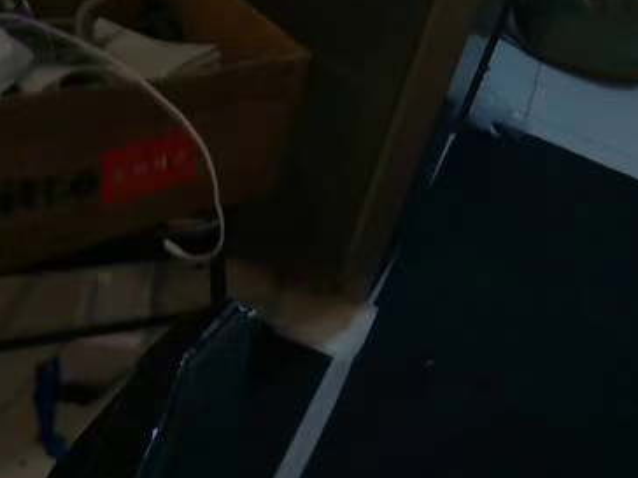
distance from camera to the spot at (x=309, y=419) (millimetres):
1041
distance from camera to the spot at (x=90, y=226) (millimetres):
651
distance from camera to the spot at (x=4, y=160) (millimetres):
557
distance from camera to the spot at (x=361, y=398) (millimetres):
1084
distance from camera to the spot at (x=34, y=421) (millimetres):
962
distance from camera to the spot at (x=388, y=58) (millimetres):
940
